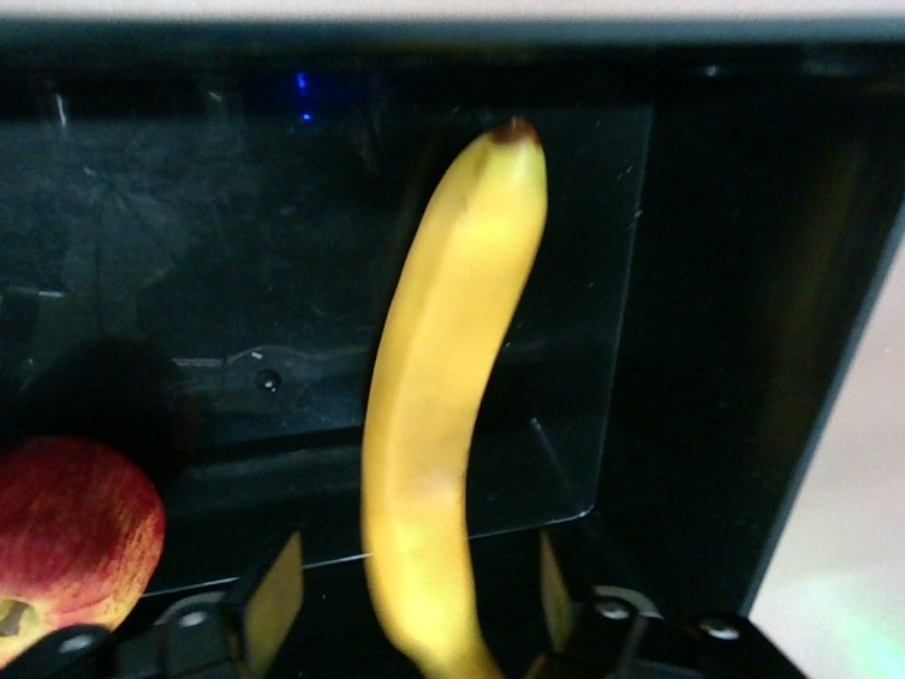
* **sideways alignment to the banana seen at (x=446, y=396):** 0.3 in to the right
* **the banana seen at (x=446, y=396) along-axis distance ahead of gripper:** 1.0 in
* **Image vertical correction to aim the gripper at the banana seen at (x=446, y=396):** up
